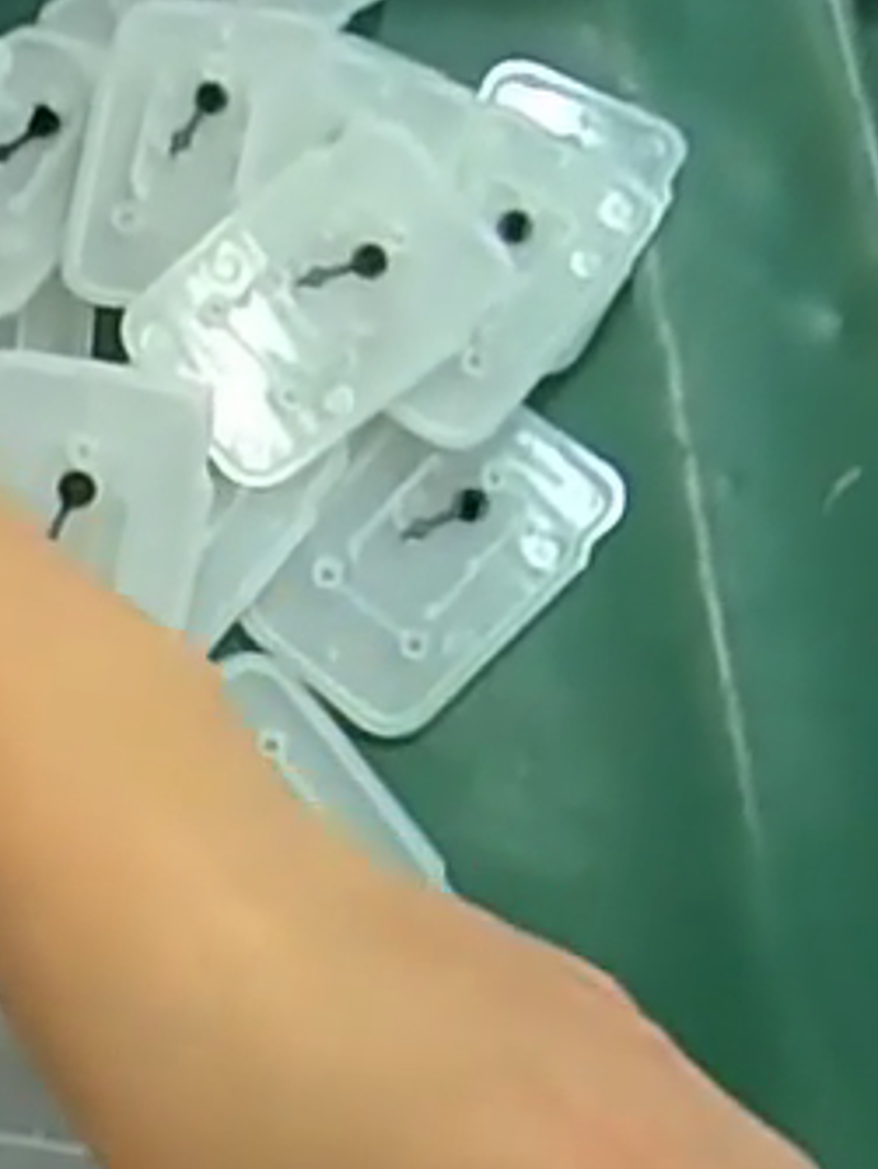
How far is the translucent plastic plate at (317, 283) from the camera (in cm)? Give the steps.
Edge pixels: (211, 460), (495, 238)
Actual size ≈ 6.7 cm
Size in pixels = √((495 − 211)² + (460 − 238)²) = 360 px
Focal length ≈ 1950 px
Depth = focal length × actual size ÷ size in pixels = 1950 × 6.7 ÷ 360 = 36.3 cm
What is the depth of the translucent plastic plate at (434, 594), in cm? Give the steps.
Edge pixels: (544, 419), (328, 705)
Actual size ≈ 6.5 cm
Size in pixels = √((544 − 328)² + (705 − 419)²) = 358 px
Depth = focal length × actual size ÷ size in pixels = 1950 × 6.5 ÷ 358 = 35.4 cm
